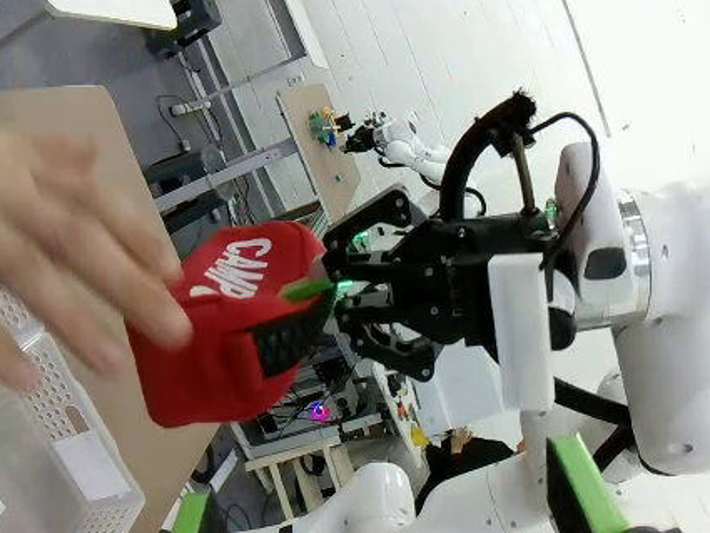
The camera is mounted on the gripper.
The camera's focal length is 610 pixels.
Question: Who's closer to the camera, the point at (x=169, y=116) or the pouch at (x=233, y=333)?
Answer: That's the pouch at (x=233, y=333).

Question: Along the viewing direction, how far away is the point at (x=196, y=174)?
Answer: Close to 2.52 m.

Question: depth from camera for the point at (x=415, y=82)
Answer: I'd estimate 3.85 m.

